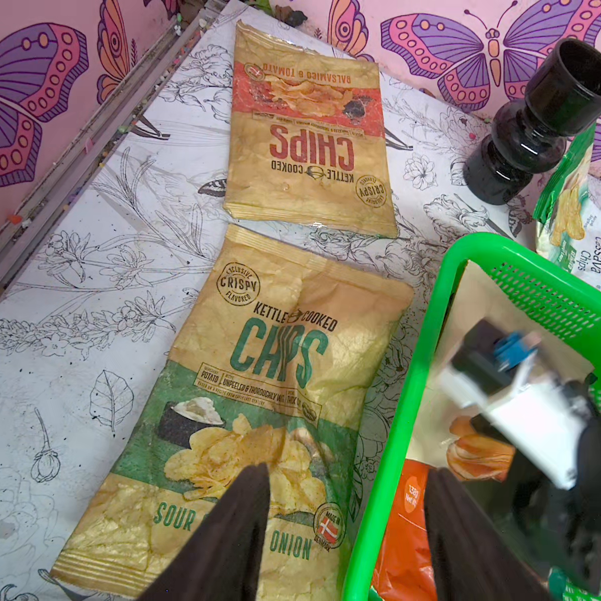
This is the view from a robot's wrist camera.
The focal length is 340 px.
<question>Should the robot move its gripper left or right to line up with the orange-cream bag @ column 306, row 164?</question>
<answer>left</answer>
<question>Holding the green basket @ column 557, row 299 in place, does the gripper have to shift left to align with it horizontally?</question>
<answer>no</answer>
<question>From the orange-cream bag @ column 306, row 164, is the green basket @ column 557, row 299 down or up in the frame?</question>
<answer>down</answer>
